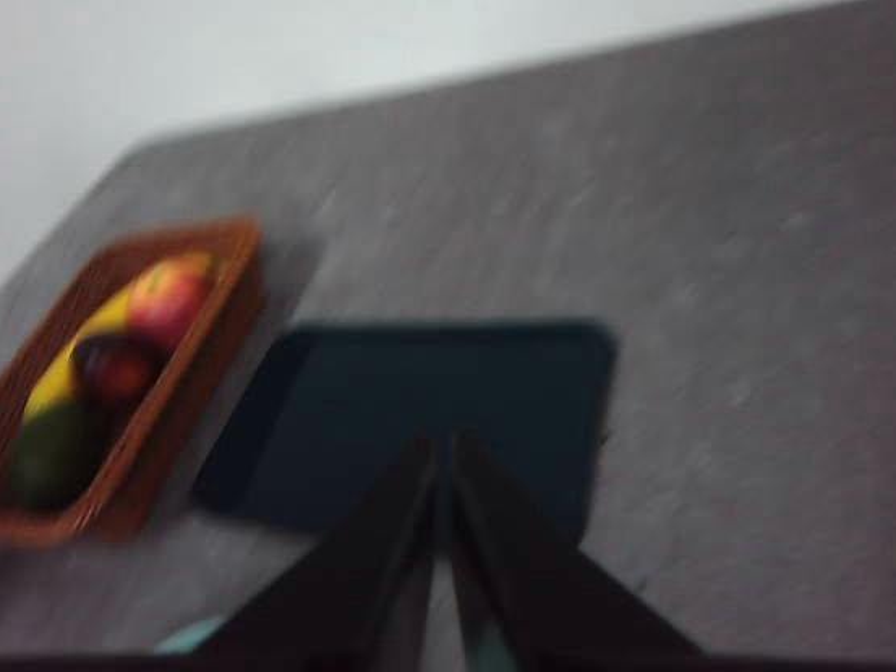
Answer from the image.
If the end effector travels 26 inches straight along where it's pointed, does it stop short of the brown wicker basket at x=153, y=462?
No.

Does the black tray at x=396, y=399 sit on the left-hand side of the gripper in this picture?
Yes.

Relative to my gripper, is the brown wicker basket on the left or the right?
Left.

My hand camera: how far up or down to the brown wicker basket from my aim (inches)?
8.9 inches down.

